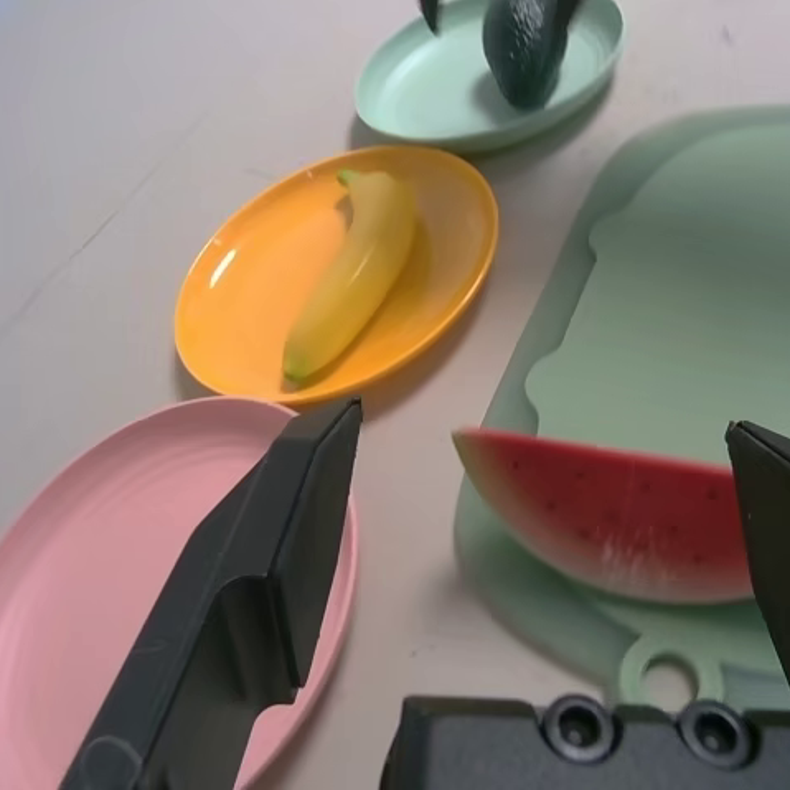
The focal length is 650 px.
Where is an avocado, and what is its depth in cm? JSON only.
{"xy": [526, 30], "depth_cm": 38.5}
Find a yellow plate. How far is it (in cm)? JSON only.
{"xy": [248, 286], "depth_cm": 40.7}
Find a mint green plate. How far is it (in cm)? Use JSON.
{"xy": [427, 89], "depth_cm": 48.2}
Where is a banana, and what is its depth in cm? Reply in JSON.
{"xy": [347, 296], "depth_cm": 34.6}
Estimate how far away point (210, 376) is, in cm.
35.4
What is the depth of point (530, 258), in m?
0.360
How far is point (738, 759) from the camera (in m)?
0.058
